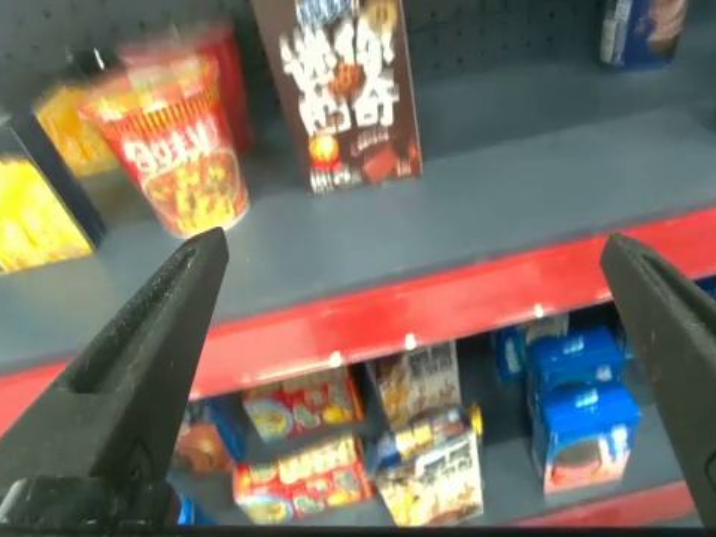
Q: Need depth of the red strip at pixel x=497, y=284 from the camera.
A: 295 millimeters
Q: Need depth of the point at x=96, y=288 from the camera.
A: 338 millimeters
Q: Need depth of the point at x=509, y=26 from the camera.
A: 493 millimeters
